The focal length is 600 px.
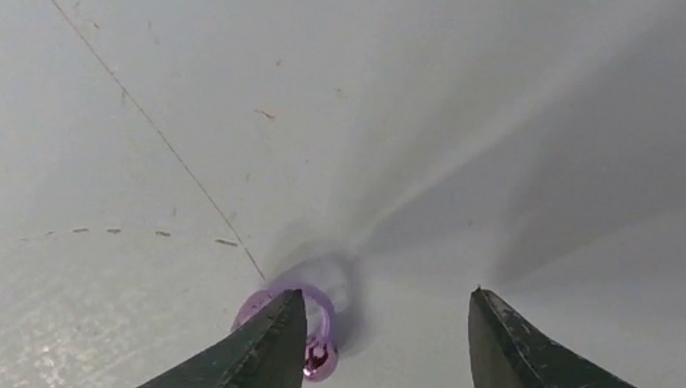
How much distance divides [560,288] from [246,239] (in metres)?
0.09

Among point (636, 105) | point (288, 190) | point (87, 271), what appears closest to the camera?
point (636, 105)

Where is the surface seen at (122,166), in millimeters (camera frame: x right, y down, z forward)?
(-61, -7, 173)

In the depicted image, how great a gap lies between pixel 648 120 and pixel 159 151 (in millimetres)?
125

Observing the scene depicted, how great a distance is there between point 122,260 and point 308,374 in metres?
0.06

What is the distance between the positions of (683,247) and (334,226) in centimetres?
8.7

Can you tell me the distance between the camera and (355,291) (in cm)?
16.2

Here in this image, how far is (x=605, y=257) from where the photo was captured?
0.470ft

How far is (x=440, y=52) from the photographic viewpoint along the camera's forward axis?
144mm

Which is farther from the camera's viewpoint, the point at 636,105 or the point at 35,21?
the point at 35,21

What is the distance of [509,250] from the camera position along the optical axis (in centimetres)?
14.9

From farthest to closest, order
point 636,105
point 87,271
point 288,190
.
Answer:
point 87,271 → point 288,190 → point 636,105

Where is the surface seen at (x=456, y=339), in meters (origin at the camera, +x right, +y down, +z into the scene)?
(0.031, 0.039, 0.158)

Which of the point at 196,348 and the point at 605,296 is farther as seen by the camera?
the point at 196,348

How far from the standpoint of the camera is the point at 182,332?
17.9cm

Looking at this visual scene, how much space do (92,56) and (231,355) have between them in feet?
0.34

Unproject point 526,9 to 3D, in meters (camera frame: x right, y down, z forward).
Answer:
(0.042, -0.042, 0.137)

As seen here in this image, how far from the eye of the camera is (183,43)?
16.0 cm

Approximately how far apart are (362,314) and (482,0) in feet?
0.28

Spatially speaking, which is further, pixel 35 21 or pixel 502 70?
pixel 35 21

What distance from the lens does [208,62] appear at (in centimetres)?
16.0

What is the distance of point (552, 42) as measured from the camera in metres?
0.14

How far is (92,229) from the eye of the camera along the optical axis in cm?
18.0
